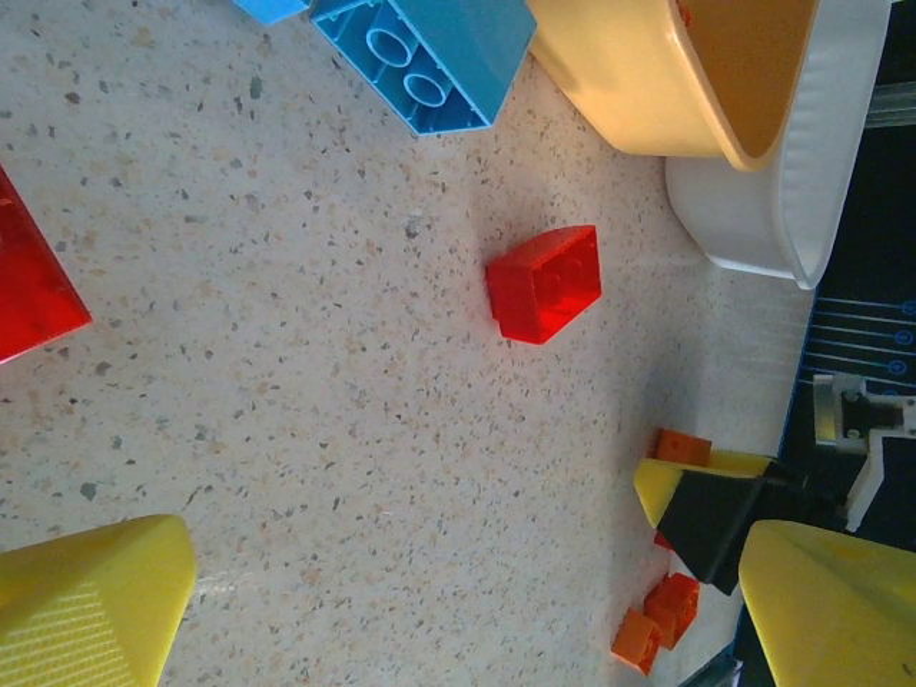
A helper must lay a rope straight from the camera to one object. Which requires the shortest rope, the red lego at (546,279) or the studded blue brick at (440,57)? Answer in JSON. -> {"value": "the studded blue brick"}
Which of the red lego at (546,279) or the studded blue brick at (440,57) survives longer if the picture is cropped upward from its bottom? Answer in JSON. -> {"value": "the studded blue brick"}
